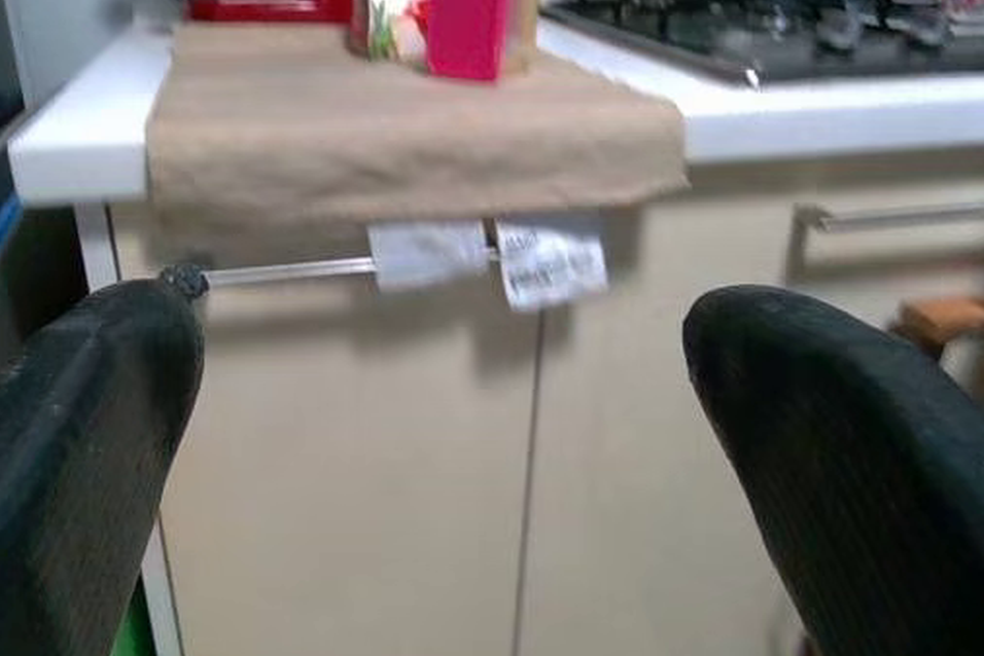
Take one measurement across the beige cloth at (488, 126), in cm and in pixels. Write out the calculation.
True size: about 32.7 cm
Opposite edges: (148, 126), (681, 126)
Size in pixels = 681 - 148 = 533 px
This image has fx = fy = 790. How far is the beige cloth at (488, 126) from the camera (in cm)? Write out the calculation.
Depth = focal length * true size / size in pixels = 790 * 32.7 / 533 = 48.5 cm
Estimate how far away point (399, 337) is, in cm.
55.3
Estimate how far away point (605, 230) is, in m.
0.55
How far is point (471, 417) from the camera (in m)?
0.60
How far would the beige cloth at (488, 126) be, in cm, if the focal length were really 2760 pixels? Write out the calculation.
Depth = focal length * true size / size in pixels = 2760 * 32.7 / 533 = 169.3 cm
